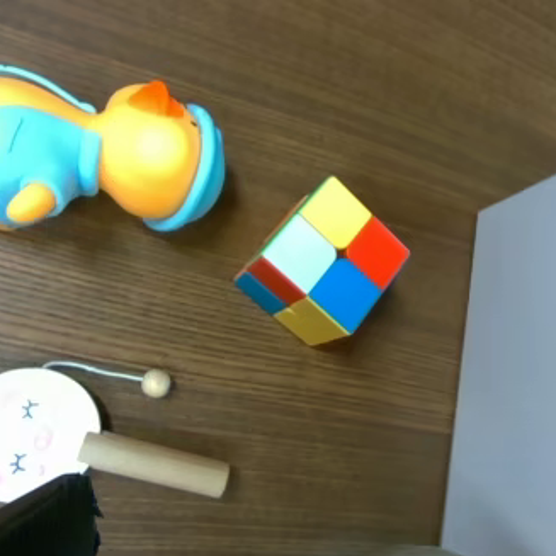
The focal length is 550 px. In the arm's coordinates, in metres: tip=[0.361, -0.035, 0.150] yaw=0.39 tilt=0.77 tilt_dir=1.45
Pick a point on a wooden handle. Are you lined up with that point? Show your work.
Wooden handle: pixel (147, 461)
Spot straight below the gripper: (201, 451)
Error right in the picture ≈ -0.022 m
Error up in the picture ≈ -0.004 m
Picture right, in the arm's axes = (cos(yaw), sin(yaw)) = (cos(0.39), sin(0.39)) = (0.925, 0.380)
Picture up, in the arm's axes = (-sin(yaw), cos(yaw)) = (-0.380, 0.925)
Move = error right × picture right + error up × picture up = -0.022 × (0.925, 0.380) + (-0.004) × (-0.380, 0.925) = (-0.019, -0.012) m
Goal = tip + move = (0.361, -0.035) + (-0.019, -0.012) = (0.342, -0.047) m
Length of the move = √((-0.019)² + (-0.012)²) = 0.022 m
Lined up (within 0.02 m)? 0.022 ≥ 0.02, so no
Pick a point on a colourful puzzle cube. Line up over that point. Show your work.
Colourful puzzle cube: pixel (323, 269)
Spot straight below the gripper: (201, 451)
Error right in the picture ≈ 0.038 m
Error up in the picture ≈ 0.074 m
Picture right, in the arm's axes = (cos(yaw), sin(yaw)) = (cos(0.39), sin(0.39)) = (0.925, 0.380)
Picture up, in the arm's axes = (-sin(yaw), cos(yaw)) = (-0.380, 0.925)
Move = error right × picture right + error up × picture up = 0.038 × (0.925, 0.380) + 0.074 × (-0.380, 0.925) = (0.007, 0.083) m
Goal = tip + move = (0.361, -0.035) + (0.007, 0.083) = (0.368, 0.048) m
Length of the move = √(0.007² + 0.083²) = 0.083 m
Lined up before moving (within 0.02 m)? 0.083 ≥ 0.02, so no
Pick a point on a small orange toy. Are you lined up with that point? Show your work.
Small orange toy: pixel (22, 152)
Spot straight below the gripper: (201, 451)
Error right in the picture ≈ -0.073 m
Error up in the picture ≈ 0.101 m
Picture right, in the arm's axes = (cos(yaw), sin(yaw)) = (cos(0.39), sin(0.39)) = (0.925, 0.380)
Picture up, in the arm's axes = (-sin(yaw), cos(yaw)) = (-0.380, 0.925)
Move = error right × picture right + error up × picture up = -0.073 × (0.925, 0.380) + 0.101 × (-0.380, 0.925) = (-0.106, 0.066) m
Goal = tip + move = (0.361, -0.035) + (-0.106, 0.066) = (0.255, 0.031) m
Length of the move = √((-0.106)² + 0.066²) = 0.125 m
Lined up (within 0.02 m)? 0.125 ≥ 0.02, so no
